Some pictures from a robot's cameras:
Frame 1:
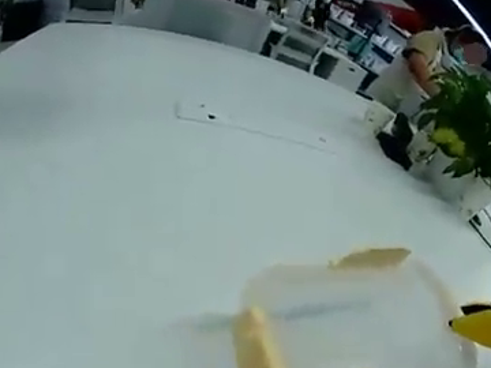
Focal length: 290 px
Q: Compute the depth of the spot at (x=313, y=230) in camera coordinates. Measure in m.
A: Estimated at 0.297 m.
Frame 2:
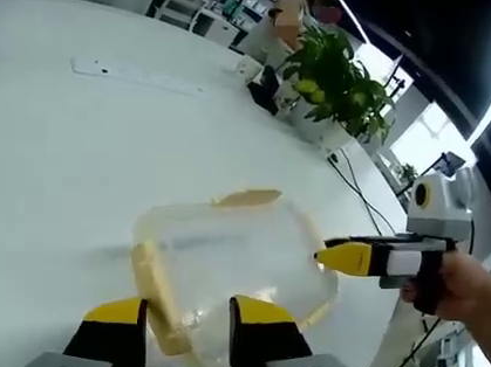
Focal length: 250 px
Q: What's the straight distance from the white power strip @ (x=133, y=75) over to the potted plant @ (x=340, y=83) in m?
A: Roughly 0.522 m.
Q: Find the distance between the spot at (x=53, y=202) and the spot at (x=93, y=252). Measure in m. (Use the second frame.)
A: Roughly 0.055 m.
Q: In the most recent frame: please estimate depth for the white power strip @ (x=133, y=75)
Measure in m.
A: 0.362 m or so.
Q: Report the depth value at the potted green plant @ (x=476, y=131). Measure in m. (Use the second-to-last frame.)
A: The potted green plant @ (x=476, y=131) sits about 0.491 m away.
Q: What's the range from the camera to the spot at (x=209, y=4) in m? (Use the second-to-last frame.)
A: 0.853 m, roughly.
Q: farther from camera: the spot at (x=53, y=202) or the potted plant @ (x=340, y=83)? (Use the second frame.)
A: The potted plant @ (x=340, y=83), it's more distant.
